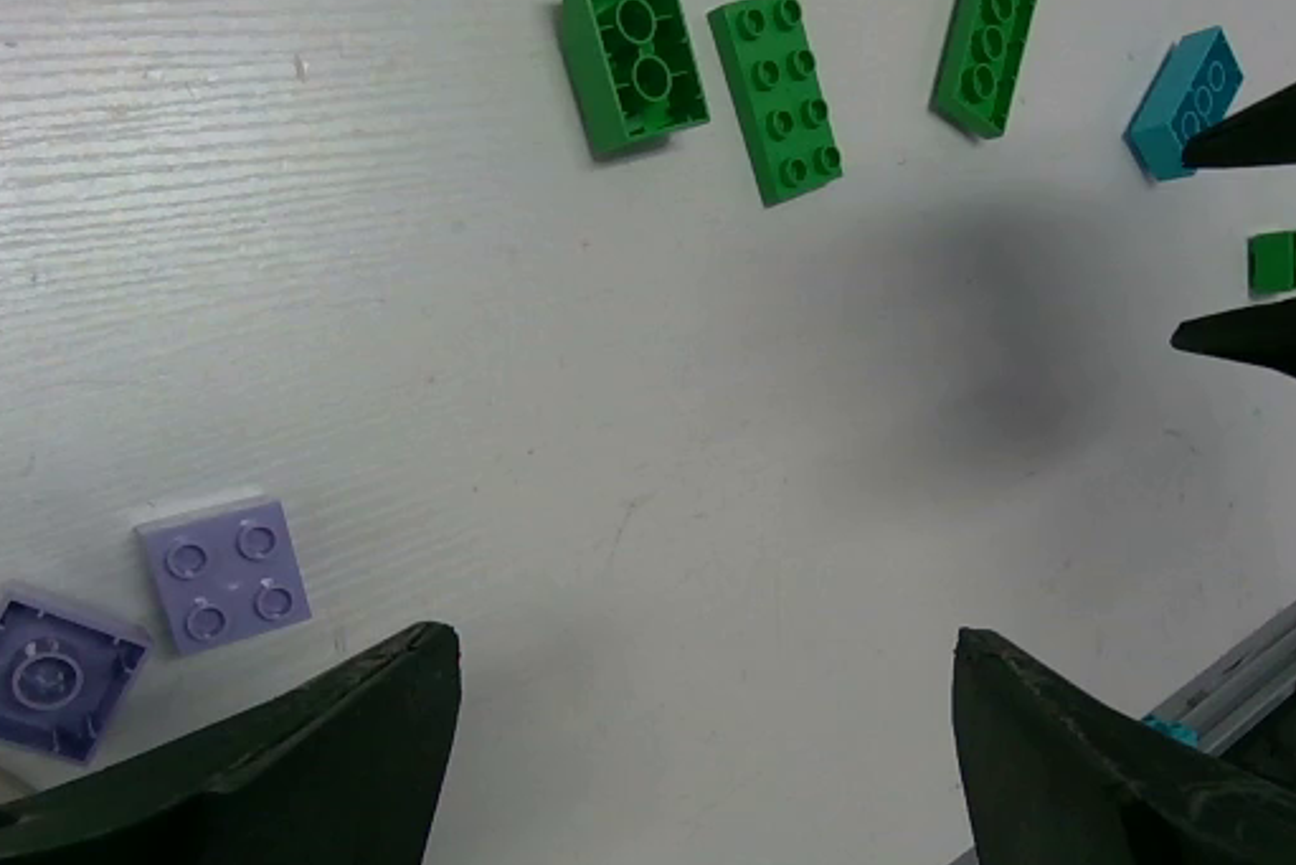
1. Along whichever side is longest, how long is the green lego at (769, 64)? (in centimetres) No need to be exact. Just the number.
6
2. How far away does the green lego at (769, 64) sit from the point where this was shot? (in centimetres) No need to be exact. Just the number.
33
